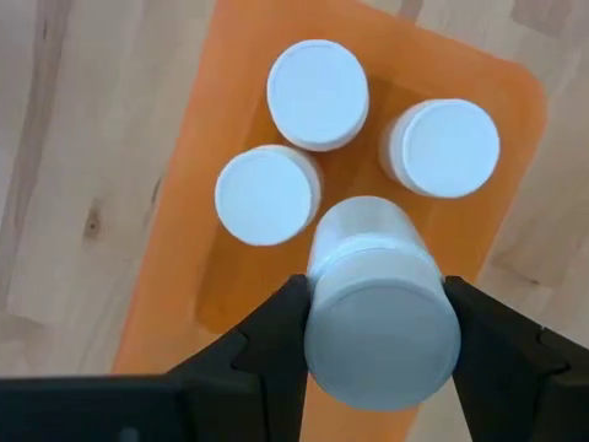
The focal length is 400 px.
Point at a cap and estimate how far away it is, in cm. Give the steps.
Location: (269, 188)
Opposite edges: (268, 146), (268, 244)
Apparent size = 244 - 146 = 98 px
True size ≈ 3.9 cm
Distance from the camera = focal length * true size / apparent size = 400 * 3.9 / 98 = 15.9 cm
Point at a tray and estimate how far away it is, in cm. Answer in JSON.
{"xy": [209, 276], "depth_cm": 23.6}
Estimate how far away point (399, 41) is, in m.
0.22
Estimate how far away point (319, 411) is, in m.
0.25
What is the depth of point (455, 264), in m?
0.24
